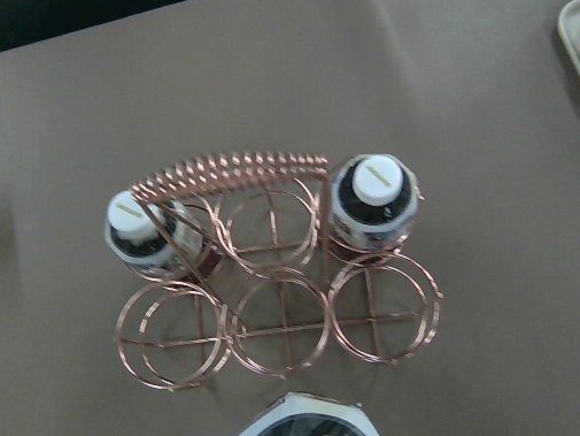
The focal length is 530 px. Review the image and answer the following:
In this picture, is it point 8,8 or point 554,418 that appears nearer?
point 554,418

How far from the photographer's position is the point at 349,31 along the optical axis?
2.070 ft

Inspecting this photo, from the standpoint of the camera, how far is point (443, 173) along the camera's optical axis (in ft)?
1.866

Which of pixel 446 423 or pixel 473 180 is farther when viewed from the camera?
pixel 473 180

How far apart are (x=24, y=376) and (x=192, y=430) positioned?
0.191m

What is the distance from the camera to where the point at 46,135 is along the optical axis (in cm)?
63.5

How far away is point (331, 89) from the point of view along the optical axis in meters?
0.611

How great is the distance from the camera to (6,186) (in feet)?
2.034

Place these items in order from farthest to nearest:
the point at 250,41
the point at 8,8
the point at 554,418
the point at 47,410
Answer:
1. the point at 8,8
2. the point at 250,41
3. the point at 47,410
4. the point at 554,418

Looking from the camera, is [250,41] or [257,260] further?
[250,41]

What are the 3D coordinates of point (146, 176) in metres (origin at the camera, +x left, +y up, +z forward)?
(0.164, 0.047, 0.605)

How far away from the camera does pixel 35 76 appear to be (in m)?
0.663

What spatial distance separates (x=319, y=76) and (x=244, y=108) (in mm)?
95

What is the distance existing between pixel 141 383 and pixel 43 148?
0.994 feet

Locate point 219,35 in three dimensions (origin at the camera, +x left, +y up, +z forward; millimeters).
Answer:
(85, 223, 649)

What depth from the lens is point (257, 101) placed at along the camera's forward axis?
617mm

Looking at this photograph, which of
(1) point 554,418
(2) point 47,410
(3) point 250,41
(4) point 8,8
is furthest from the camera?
(4) point 8,8

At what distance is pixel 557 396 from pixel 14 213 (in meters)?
0.600

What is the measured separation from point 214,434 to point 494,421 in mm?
264

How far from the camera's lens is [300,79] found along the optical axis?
2.030ft

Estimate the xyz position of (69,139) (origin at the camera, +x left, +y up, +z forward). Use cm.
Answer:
(26.3, 9.3, 63.0)

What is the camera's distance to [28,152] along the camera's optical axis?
2.068 ft
